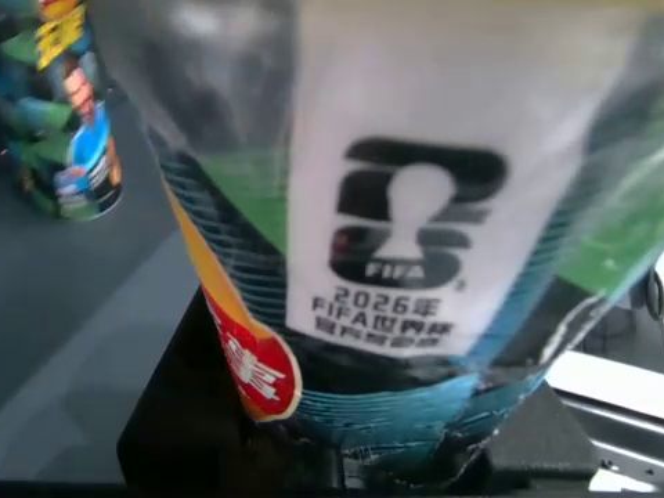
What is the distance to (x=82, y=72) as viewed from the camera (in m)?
0.260

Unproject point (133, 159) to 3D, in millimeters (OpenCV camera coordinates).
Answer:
(-174, -78, 383)

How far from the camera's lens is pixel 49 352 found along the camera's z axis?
0.803 feet

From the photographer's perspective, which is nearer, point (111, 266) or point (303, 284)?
point (303, 284)

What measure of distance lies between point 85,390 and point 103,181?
0.150 m

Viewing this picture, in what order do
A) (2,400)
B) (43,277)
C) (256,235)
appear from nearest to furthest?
1. (256,235)
2. (2,400)
3. (43,277)

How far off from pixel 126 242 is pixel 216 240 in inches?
11.98

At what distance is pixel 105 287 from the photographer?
0.285 meters

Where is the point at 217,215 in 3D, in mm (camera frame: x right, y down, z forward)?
(-11, -3, 43)

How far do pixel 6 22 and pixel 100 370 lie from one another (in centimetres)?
19.2

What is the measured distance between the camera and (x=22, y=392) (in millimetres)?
226

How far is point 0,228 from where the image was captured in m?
0.298

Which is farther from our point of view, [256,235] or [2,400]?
[2,400]

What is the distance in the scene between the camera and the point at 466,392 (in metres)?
0.056

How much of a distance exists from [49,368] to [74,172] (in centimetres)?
12.9

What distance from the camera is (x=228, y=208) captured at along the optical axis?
42 millimetres

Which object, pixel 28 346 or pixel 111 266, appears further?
pixel 111 266

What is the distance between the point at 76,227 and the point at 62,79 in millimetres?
109

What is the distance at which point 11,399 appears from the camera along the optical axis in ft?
0.729

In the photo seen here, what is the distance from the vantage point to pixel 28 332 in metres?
0.250

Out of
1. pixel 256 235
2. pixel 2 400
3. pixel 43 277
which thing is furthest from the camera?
pixel 43 277

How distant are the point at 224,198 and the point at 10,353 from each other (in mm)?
269

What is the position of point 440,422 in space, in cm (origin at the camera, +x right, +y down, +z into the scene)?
(1.4, 2.2, 5.9)
